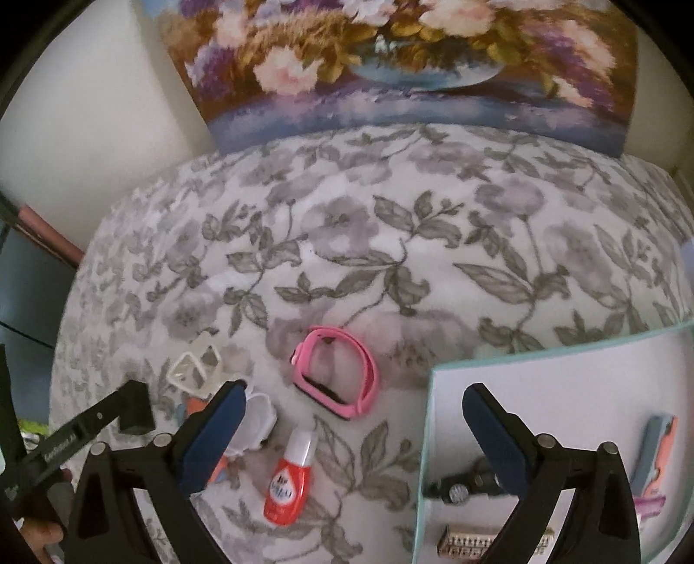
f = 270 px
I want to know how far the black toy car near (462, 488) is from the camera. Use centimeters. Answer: 10.5
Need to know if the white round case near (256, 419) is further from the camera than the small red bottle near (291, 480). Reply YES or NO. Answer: YES.
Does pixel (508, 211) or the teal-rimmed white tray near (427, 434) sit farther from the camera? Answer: pixel (508, 211)
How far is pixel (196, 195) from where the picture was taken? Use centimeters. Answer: 31.1
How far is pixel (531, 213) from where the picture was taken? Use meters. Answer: 0.183
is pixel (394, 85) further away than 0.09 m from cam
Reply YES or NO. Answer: YES.
